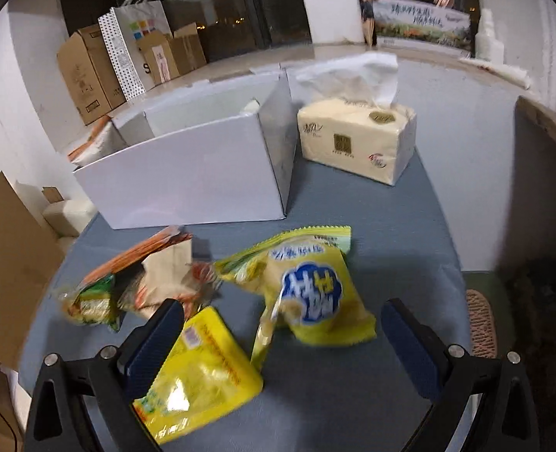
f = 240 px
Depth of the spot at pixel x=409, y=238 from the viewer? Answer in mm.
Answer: 206 millimetres
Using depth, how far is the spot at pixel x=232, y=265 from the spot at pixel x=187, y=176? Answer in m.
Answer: 0.12 metres
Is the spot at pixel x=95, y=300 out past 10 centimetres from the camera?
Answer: yes
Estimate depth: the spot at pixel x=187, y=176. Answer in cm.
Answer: 22 centimetres
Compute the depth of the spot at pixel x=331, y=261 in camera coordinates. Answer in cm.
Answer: 14 centimetres
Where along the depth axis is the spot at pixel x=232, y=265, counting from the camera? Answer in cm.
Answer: 16 centimetres
